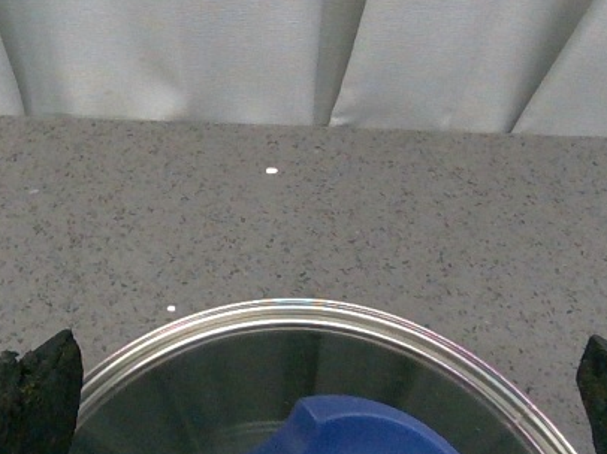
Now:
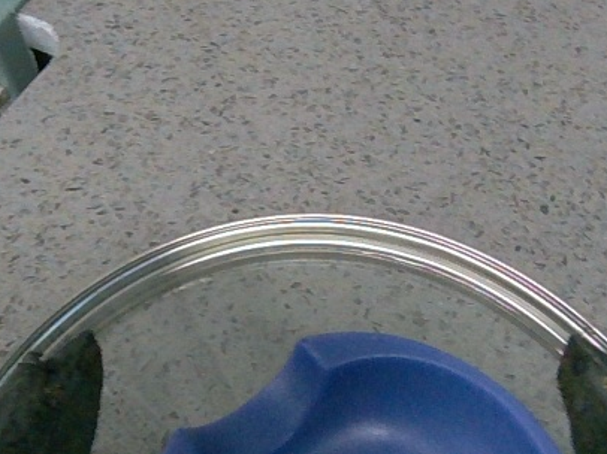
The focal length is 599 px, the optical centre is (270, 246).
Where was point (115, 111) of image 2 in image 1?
out of view
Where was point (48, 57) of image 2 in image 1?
out of view
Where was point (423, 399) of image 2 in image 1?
moved
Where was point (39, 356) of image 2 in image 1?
on the gripper
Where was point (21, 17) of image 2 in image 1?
out of view
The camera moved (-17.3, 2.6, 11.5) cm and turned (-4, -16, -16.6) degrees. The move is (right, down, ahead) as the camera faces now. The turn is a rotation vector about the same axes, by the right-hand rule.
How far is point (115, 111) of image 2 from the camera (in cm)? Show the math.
Same point in image 1: out of view, so can't triangulate
Depth by eye ≈ 19.1 cm
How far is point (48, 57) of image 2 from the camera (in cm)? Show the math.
Same point in image 1: out of view, so can't triangulate
Depth by eye ≈ 22.5 cm
